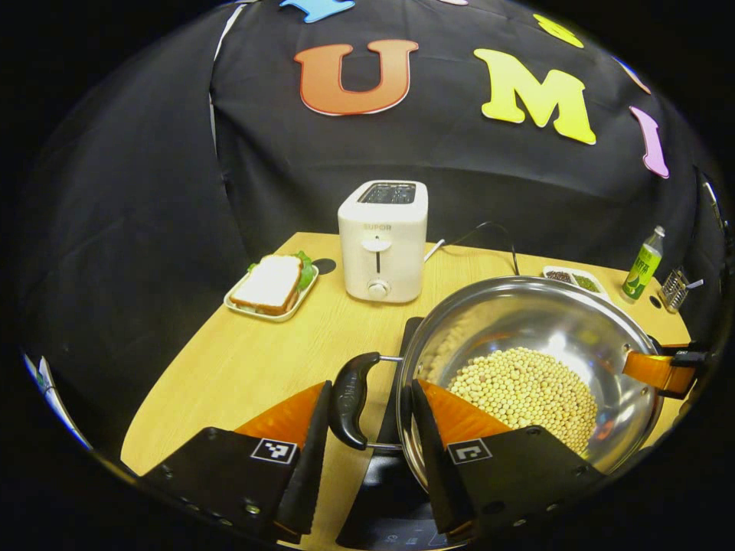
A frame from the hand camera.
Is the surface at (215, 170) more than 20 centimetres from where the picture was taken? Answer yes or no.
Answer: yes
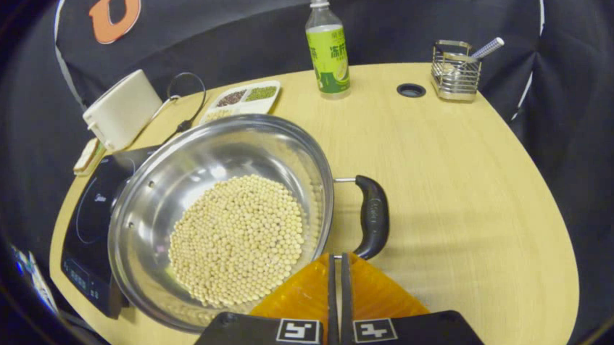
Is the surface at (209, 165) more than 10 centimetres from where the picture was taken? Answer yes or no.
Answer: yes
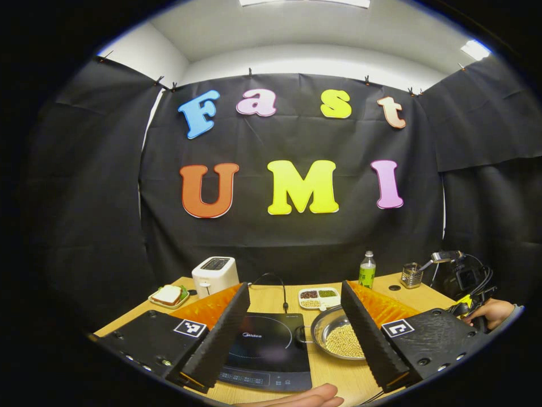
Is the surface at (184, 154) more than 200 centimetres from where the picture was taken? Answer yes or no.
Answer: no
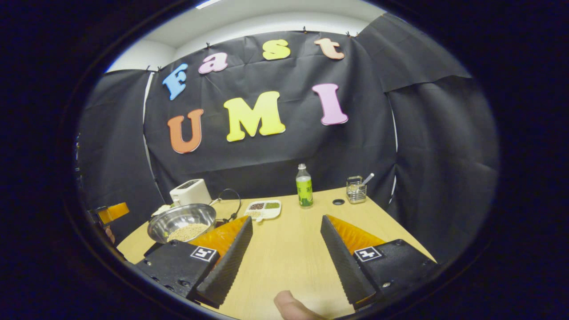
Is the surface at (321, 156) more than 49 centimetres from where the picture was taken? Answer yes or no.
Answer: yes
